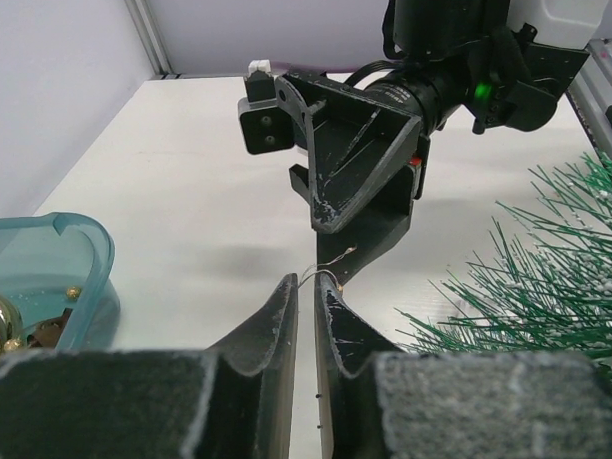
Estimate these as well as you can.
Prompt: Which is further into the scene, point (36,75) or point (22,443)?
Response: Point (36,75)

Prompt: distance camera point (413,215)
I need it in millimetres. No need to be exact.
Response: ~432 mm

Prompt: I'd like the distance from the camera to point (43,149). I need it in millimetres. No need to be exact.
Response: ~544 mm

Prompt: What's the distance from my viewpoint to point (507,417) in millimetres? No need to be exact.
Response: ~30 mm

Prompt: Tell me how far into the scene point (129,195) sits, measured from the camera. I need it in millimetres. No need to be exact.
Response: ~515 mm

